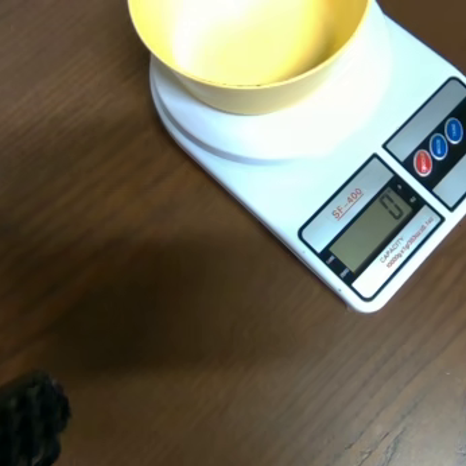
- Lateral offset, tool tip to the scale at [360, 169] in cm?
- Right: 5.1 centimeters
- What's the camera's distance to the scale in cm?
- 25.1 centimeters
